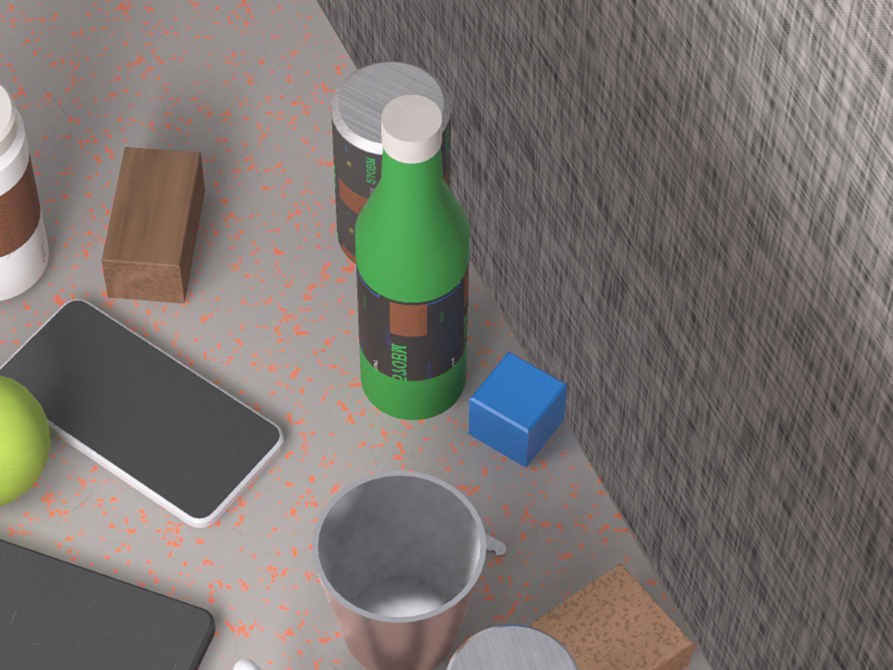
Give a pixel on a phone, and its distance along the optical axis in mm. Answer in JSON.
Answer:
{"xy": [143, 413], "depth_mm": 1464}

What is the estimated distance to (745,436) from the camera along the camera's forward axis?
6.513 ft

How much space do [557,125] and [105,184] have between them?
64.3 centimetres

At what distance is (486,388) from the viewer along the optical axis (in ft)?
4.72

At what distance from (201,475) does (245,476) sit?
2.4 cm

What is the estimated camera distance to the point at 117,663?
1.37 m

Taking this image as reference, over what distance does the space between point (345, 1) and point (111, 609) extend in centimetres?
130.2

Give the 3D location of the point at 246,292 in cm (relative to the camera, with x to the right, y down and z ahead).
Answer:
(-11.5, -2.4, 152.1)

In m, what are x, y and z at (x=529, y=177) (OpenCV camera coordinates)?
(0.071, -0.135, 2.250)

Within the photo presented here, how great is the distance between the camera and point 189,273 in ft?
5.00

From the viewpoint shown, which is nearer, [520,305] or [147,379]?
[147,379]

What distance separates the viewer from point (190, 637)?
1381 millimetres

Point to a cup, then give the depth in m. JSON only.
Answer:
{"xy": [399, 567], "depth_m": 1.406}

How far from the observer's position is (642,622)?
1373mm

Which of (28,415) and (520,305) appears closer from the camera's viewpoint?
(28,415)

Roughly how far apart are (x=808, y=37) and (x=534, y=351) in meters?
0.84

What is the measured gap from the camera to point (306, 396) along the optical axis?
1481mm

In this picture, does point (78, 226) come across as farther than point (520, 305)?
No

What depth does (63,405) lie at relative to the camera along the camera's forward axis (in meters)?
1.47
